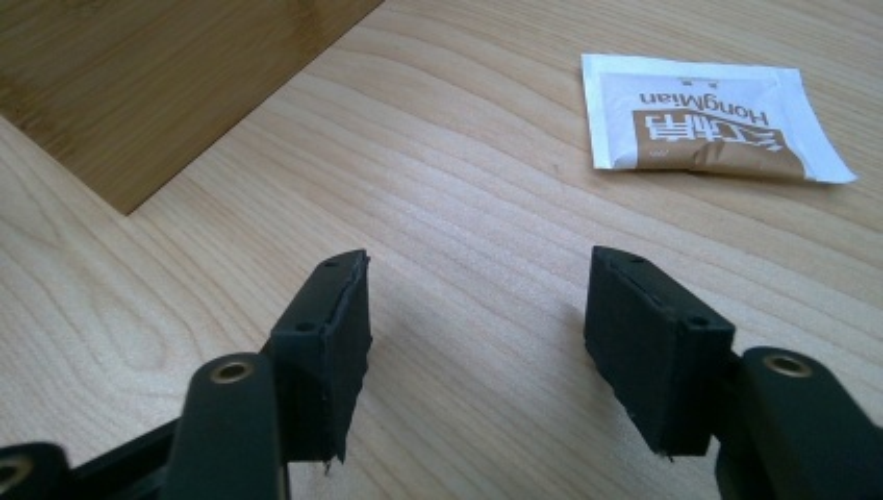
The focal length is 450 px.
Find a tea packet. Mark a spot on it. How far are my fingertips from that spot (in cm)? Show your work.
Where the fingertips would meet: at (476, 276), depth ≈ 11.2 cm
Tea packet: at (700, 117), depth ≈ 12.7 cm
Forward = object depth - fingertip depth = 12.7 - 11.2 = 1.5 cm
Right of the fingertips ≈ 6.4 cm
Down from the fingertips ≈ -4.4 cm
Total distance = √(forward² + right² + down²) = √(1.5² + 6.4² + (-4.4)²) = 7.9 cm
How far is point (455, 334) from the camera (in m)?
0.110
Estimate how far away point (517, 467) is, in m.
0.095
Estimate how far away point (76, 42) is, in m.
0.101
